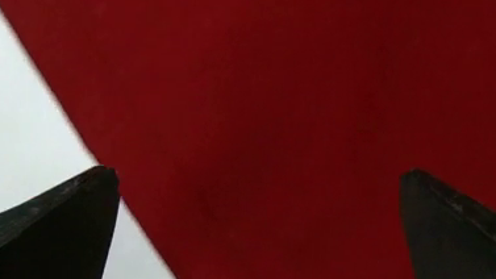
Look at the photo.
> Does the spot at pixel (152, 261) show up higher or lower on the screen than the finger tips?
lower
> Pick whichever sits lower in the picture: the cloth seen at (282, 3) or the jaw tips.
the jaw tips
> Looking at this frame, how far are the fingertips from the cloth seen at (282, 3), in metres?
0.096 m
